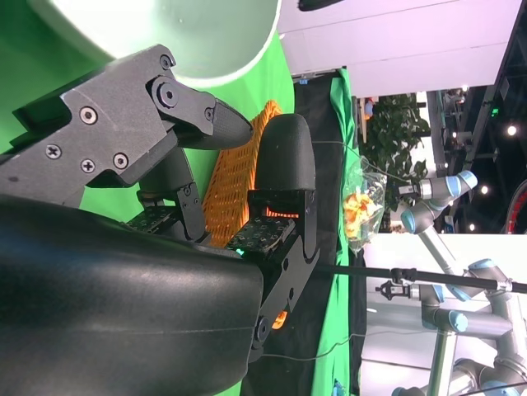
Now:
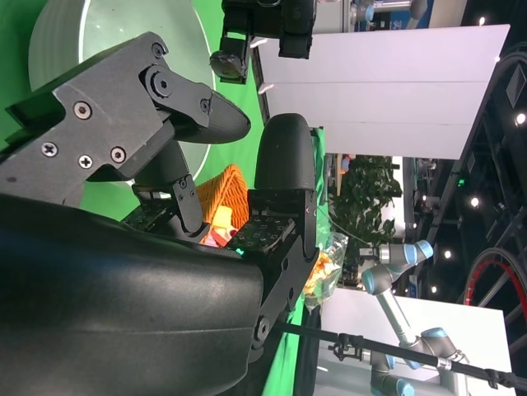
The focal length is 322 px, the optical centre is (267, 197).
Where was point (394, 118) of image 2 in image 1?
[417, 49]
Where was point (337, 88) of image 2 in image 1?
[352, 26]
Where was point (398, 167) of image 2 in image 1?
[425, 104]
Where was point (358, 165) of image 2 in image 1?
[381, 109]
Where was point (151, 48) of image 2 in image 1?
on the gripper
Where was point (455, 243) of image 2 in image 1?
[492, 177]
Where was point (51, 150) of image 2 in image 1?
on the gripper
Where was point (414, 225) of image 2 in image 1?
[445, 165]
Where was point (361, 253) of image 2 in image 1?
[400, 192]
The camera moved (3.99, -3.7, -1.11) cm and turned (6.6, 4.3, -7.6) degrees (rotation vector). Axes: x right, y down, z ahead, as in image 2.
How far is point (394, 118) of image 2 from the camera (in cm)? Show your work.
Match in image 1: (417, 49)
Lens distortion: small
Corrected for the turn = (417, 49) rotated by (-6.6, -4.3, 7.6) degrees = (398, 113)
Disparity in y = 113 - 118 = -5 px, too small to triangulate
Depth by eye ≈ 257.4 cm
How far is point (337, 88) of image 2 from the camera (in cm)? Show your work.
Match in image 1: (352, 26)
Lens distortion: small
Corrected for the turn = (352, 26) rotated by (-6.6, -4.3, 7.6) degrees = (341, 84)
Disparity in x = 341 - 337 = 4 px, too small to triangulate
Depth by eye ≈ 249.8 cm
